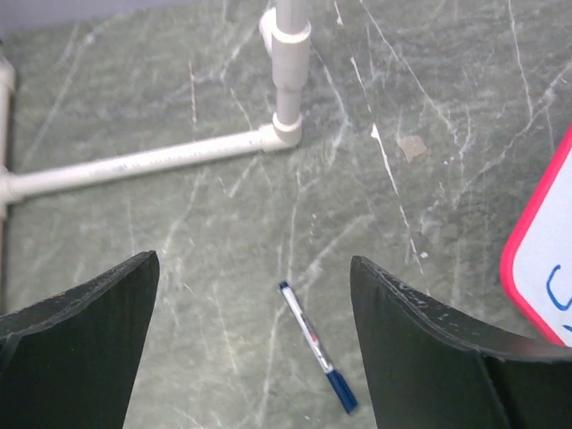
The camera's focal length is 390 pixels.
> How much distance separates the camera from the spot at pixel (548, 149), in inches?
Approximately 18.8 in.
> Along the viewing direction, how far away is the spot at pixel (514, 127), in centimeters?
Approximately 48.9 cm.
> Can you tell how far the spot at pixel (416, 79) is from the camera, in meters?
Approximately 0.519 m.
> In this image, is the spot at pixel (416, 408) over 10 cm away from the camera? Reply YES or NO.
NO.
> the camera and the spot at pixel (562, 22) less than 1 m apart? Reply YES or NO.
YES.
